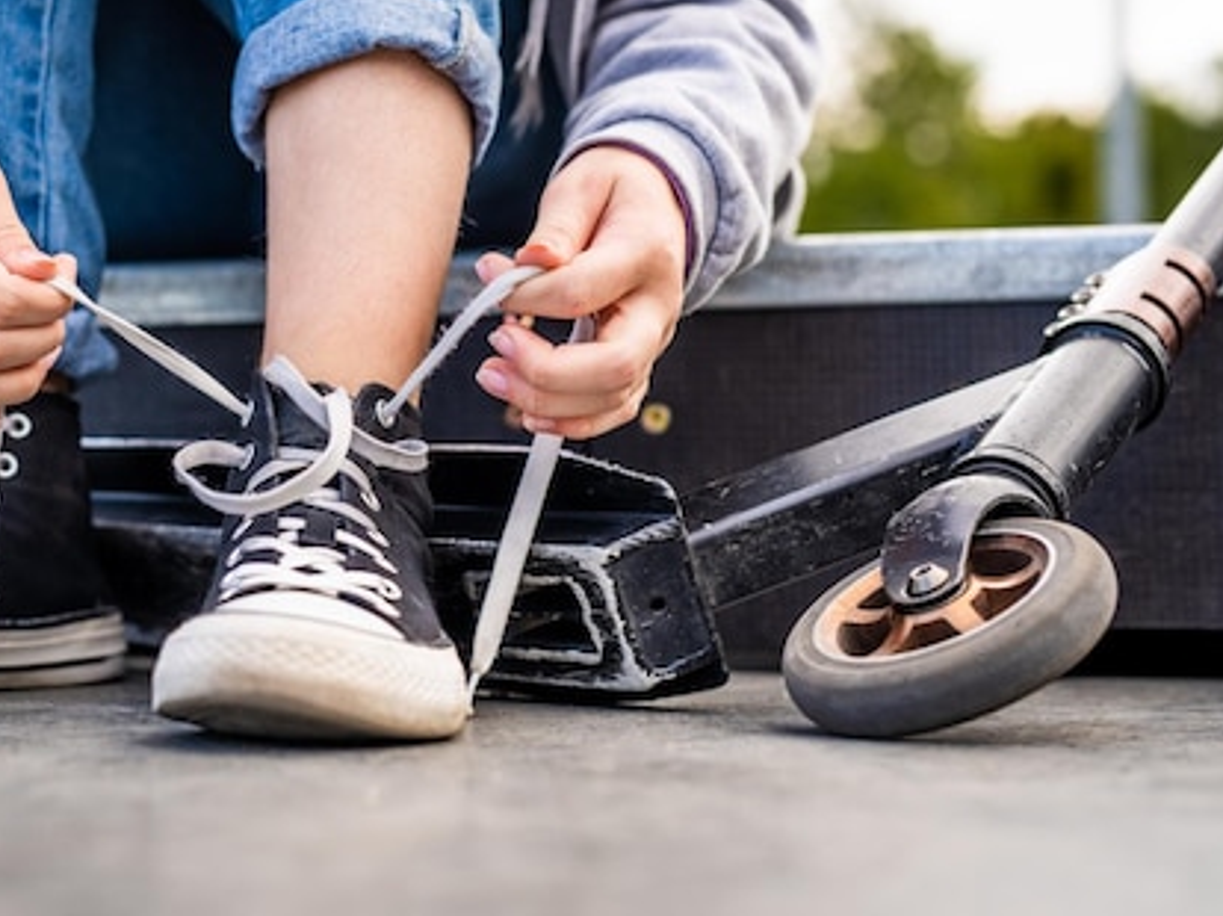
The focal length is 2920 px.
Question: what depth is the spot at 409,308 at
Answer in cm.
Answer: 110.2

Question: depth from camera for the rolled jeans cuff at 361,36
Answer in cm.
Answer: 109.1

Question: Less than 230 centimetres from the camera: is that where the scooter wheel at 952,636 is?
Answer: yes

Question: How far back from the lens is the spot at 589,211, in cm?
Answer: 108.6

